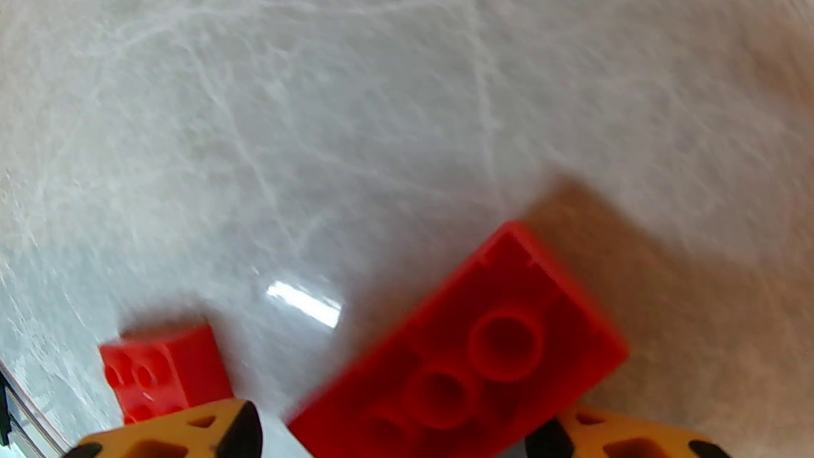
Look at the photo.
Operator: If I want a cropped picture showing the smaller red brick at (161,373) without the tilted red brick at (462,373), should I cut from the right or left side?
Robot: right
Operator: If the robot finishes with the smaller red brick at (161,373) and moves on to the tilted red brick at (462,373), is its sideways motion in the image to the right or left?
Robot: right
